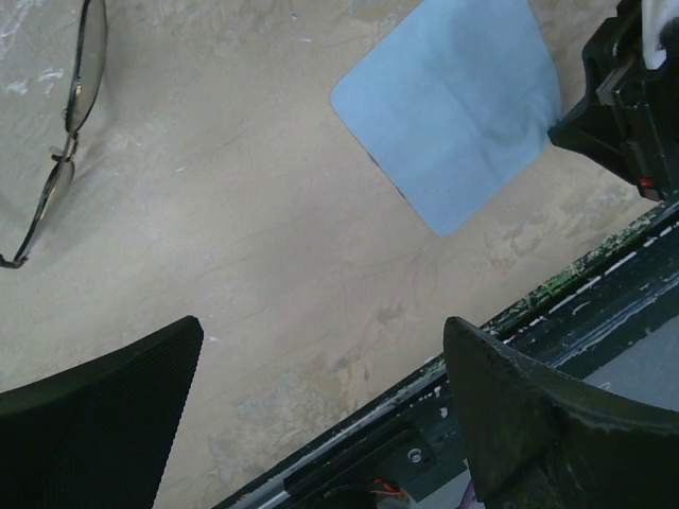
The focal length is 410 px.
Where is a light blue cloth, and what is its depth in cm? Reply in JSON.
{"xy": [451, 103], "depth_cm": 27.2}
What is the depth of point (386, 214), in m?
0.29
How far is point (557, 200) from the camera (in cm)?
33.0
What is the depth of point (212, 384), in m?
0.31
